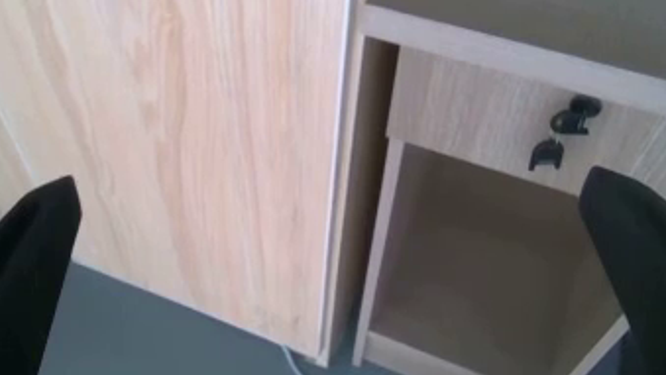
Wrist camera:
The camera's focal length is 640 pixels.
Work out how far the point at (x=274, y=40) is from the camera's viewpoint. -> That's 0.540 m.
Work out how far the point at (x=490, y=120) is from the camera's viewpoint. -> That's 0.550 m.
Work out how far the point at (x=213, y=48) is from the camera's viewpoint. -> That's 0.567 m.
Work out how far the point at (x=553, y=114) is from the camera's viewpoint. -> That's 0.523 m.
